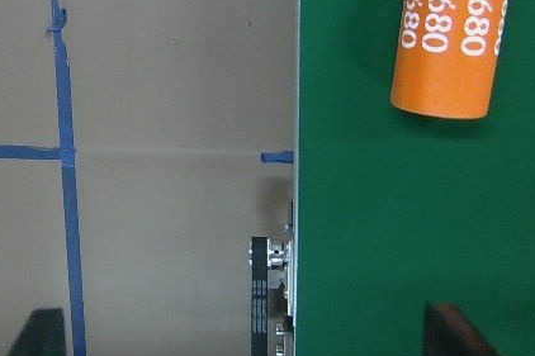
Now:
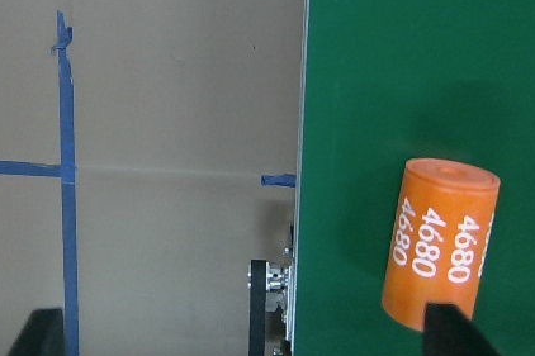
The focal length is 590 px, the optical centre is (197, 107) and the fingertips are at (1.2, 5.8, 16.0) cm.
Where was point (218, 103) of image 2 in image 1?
[215, 80]
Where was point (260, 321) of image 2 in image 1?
[262, 297]
